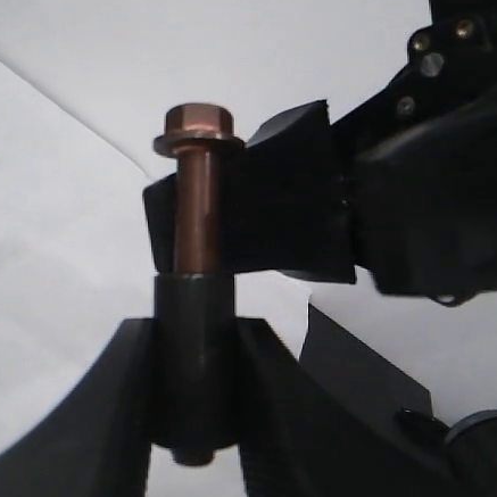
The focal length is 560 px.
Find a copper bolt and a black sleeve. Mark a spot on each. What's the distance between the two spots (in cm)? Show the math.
Copper bolt: at (196, 197), depth ≈ 11.8 cm
Black sleeve: at (196, 356), depth ≈ 10.5 cm
Difference across the image ≈ 3.0 cm
Depth difference = 11.8 − 10.5 = 1.3 cm
Total distance = √(difference across the image² + depth difference²) = √(3.0² + 1.3²) = 3.3 cm
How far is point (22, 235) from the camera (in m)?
0.527
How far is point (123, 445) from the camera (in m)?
0.073
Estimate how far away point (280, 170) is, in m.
0.164
